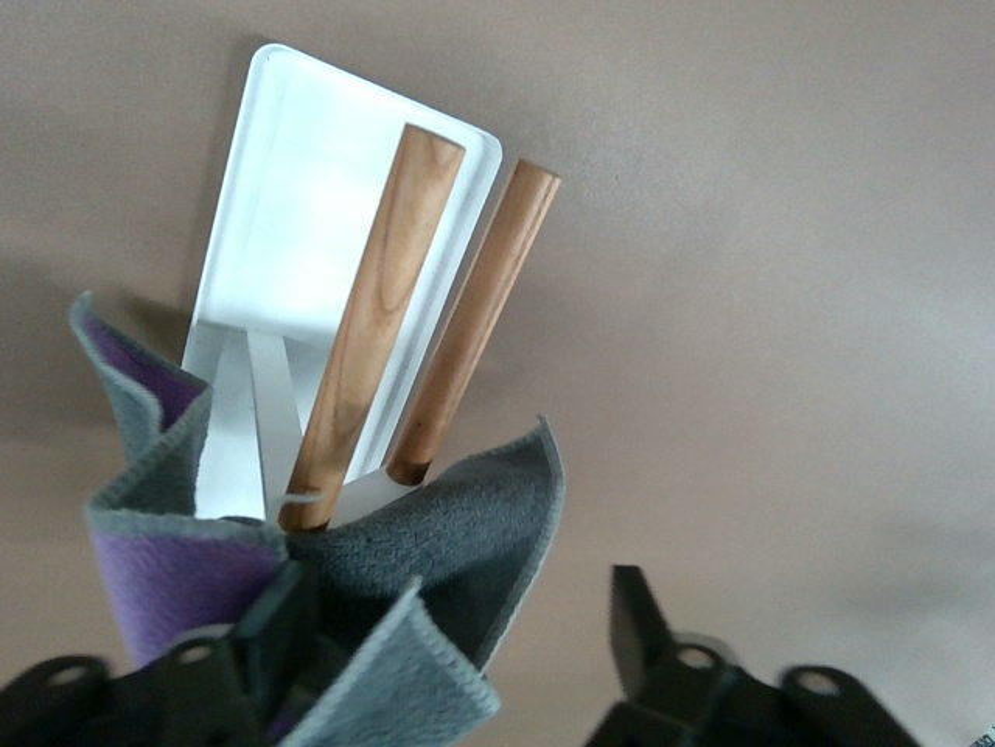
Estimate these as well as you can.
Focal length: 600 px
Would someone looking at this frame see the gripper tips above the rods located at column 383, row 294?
No.
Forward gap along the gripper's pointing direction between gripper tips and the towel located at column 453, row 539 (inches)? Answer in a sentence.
The remaining forward travel before the fingers are even with the towel located at column 453, row 539 is 1.5 in.
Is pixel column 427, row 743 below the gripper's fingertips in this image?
Yes.
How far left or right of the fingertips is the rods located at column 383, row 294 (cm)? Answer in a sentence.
The TCP must translate sideways to align with the rods located at column 383, row 294, by 1.9 cm left.
